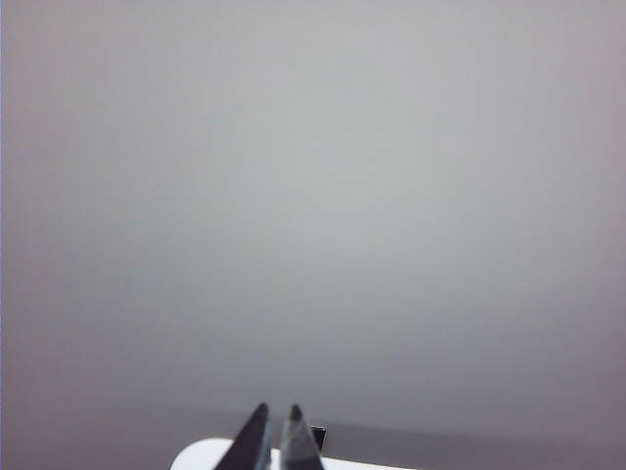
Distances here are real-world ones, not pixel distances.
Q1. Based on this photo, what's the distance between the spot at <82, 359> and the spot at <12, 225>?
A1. Around 274 millimeters

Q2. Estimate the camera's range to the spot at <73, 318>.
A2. Around 811 millimeters

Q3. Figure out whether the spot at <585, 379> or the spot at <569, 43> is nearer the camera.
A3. The spot at <569, 43>

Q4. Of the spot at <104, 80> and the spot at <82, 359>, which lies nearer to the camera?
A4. The spot at <104, 80>

